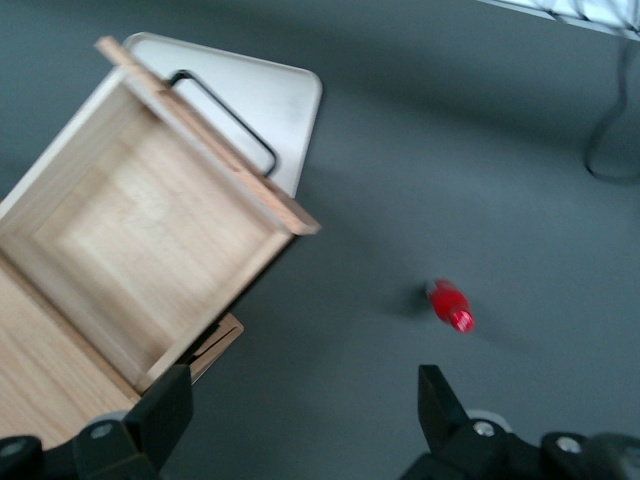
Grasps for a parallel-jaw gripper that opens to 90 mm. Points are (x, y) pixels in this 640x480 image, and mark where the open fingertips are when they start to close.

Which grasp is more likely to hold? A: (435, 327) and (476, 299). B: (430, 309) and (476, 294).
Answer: A

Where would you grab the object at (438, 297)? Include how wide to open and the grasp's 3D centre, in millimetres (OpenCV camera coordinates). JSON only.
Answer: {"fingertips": [[433, 320], [480, 306]], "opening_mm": 66, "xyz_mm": [183, 102, 532]}

